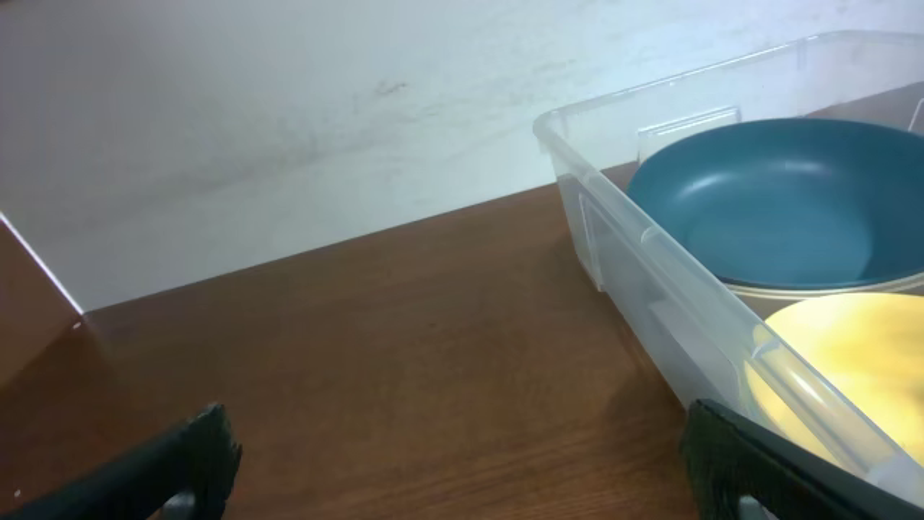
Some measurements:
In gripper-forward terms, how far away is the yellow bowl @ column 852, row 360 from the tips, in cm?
~12.5 cm

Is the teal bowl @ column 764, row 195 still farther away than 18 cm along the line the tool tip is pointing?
yes

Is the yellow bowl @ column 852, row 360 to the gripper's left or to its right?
right

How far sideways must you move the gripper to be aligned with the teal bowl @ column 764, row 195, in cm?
right by 25.2 cm

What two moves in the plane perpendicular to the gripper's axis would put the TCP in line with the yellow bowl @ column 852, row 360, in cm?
right by 20.4 cm and down by 8.1 cm

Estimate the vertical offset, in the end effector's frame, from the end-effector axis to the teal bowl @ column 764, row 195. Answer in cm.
down by 5.0 cm

